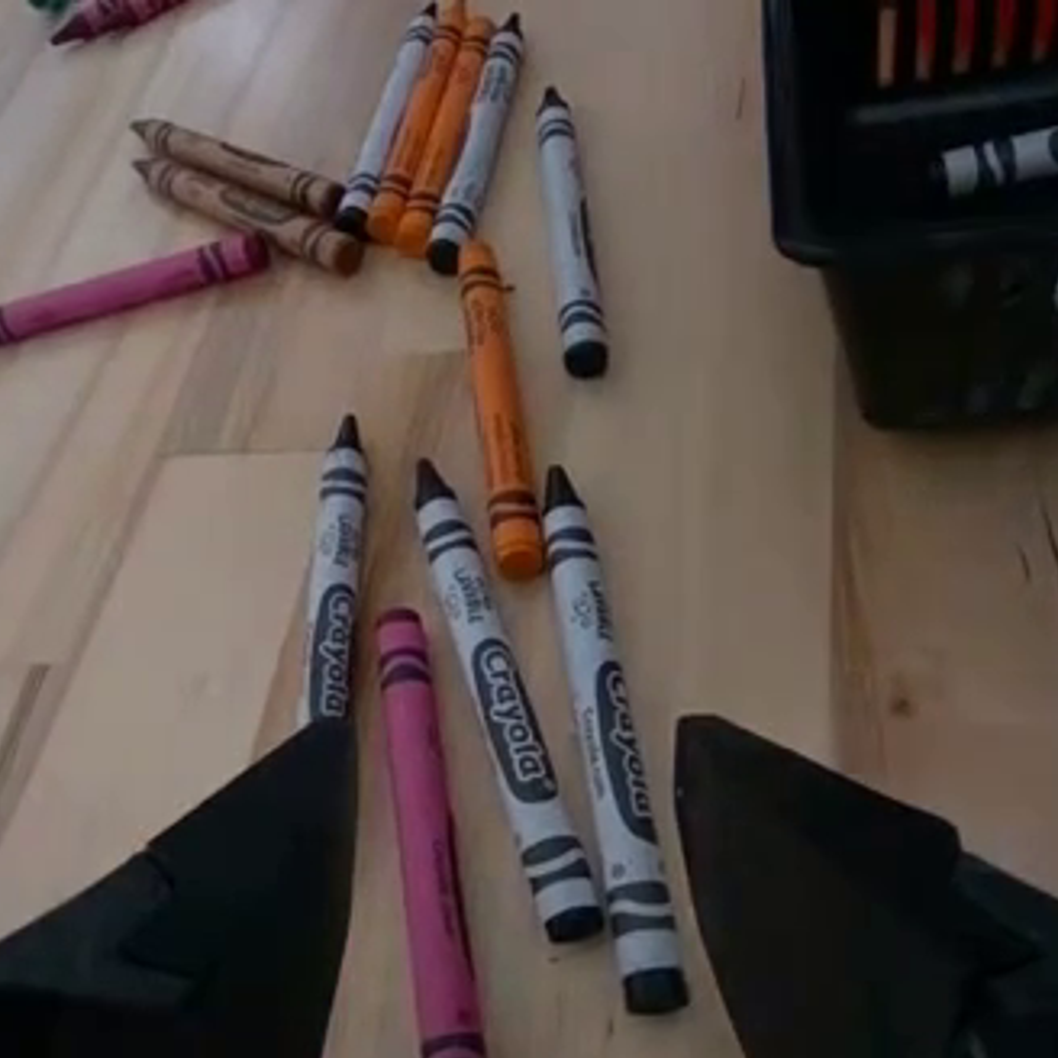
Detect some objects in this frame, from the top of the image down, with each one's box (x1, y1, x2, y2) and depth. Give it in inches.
orange crayon: [368, 0, 468, 245]; 9.9 in
white crayon: [335, 3, 435, 239]; 9.7 in
white crayon: [429, 13, 526, 274]; 9.0 in
orange crayon: [394, 16, 497, 258]; 9.8 in
white crayon: [535, 87, 610, 377]; 7.8 in
brown crayon: [132, 119, 345, 219]; 9.8 in
brown crayon: [135, 158, 364, 274]; 9.5 in
brown crayon: [458, 242, 545, 581]; 7.0 in
white crayon: [297, 413, 368, 726]; 7.3 in
white crayon: [416, 461, 603, 942]; 5.8 in
white crayon: [542, 468, 687, 1013]; 5.5 in

